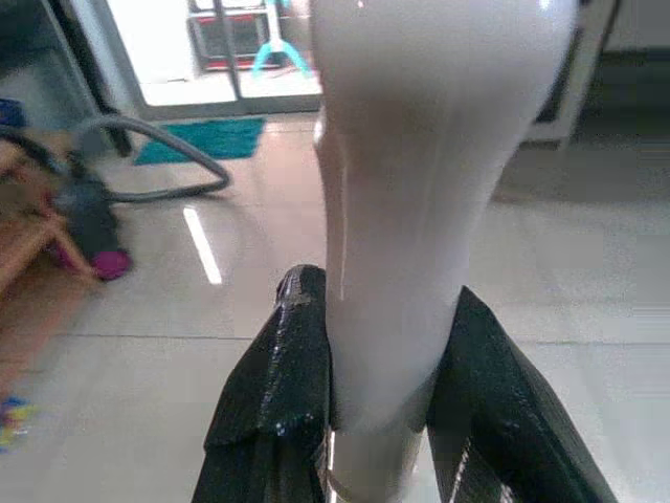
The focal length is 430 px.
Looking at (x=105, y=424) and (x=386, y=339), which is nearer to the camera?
(x=386, y=339)

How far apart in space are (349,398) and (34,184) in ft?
3.507

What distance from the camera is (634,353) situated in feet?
2.878

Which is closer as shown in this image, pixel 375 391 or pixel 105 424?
pixel 375 391

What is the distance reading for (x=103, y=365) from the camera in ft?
3.141

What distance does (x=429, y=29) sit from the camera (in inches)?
2.02

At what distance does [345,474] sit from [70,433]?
995 millimetres

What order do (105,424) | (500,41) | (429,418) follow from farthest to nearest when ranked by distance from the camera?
(105,424)
(429,418)
(500,41)

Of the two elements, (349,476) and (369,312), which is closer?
(369,312)

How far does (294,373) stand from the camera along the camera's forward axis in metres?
0.058

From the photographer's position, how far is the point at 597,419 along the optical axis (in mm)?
798

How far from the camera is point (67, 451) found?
839 mm

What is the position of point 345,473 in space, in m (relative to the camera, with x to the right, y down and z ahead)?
(0.002, 0.046, 0.088)

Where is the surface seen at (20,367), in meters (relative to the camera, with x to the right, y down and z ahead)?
(-0.695, 0.254, 0.932)

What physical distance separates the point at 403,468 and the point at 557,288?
1.046 meters

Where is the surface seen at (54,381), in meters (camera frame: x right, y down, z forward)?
(-0.624, 0.288, 0.938)

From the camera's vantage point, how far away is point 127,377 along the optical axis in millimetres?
929

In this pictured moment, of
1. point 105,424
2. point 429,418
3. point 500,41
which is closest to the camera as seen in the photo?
point 500,41

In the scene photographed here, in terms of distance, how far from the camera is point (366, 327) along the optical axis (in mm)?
61

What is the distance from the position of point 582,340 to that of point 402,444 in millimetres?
983

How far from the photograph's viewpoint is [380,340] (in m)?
0.062

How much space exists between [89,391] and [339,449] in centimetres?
102.5
